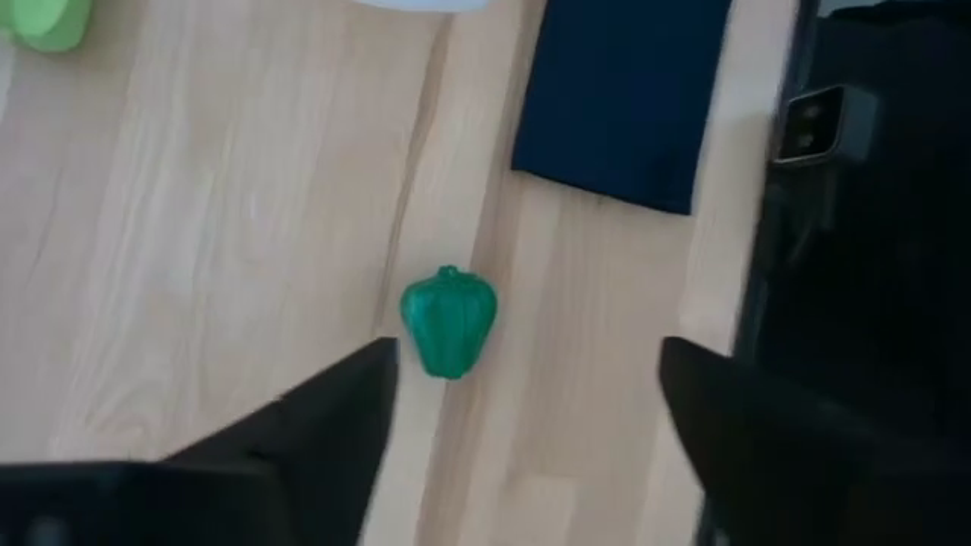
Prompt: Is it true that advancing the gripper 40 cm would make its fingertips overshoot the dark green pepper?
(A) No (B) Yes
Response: (B) Yes

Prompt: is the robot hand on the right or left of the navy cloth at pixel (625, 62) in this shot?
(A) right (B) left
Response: (B) left

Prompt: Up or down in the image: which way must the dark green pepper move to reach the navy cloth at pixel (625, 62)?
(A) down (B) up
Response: (B) up

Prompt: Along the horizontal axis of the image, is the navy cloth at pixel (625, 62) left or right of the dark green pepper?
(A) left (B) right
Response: (B) right

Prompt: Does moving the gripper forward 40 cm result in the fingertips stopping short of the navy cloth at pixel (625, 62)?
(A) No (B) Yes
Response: (A) No

